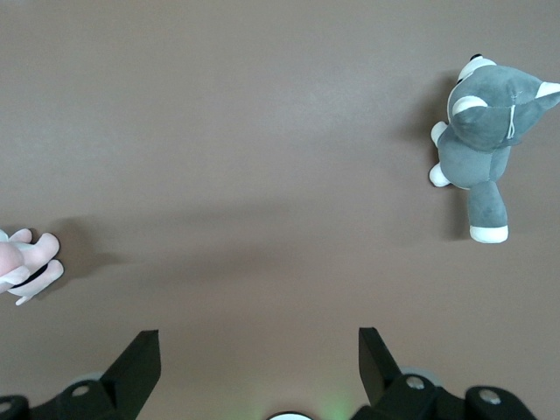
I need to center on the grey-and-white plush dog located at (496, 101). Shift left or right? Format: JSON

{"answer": "right"}

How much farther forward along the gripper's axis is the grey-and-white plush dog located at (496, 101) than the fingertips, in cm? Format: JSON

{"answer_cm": 29.0}

